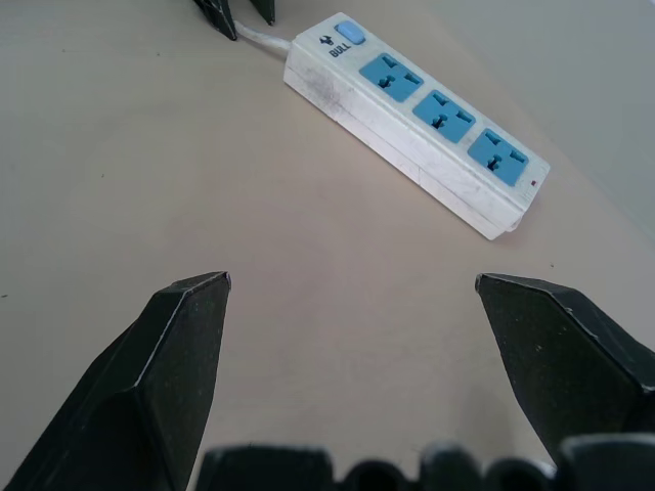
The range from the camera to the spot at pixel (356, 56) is 27.5 cm.
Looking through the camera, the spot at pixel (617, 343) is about 6.3 cm away.
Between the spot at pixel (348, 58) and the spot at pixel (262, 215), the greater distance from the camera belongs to the spot at pixel (348, 58).
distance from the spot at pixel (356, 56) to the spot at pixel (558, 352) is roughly 25.2 cm
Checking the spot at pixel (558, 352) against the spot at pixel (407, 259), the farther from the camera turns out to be the spot at pixel (407, 259).
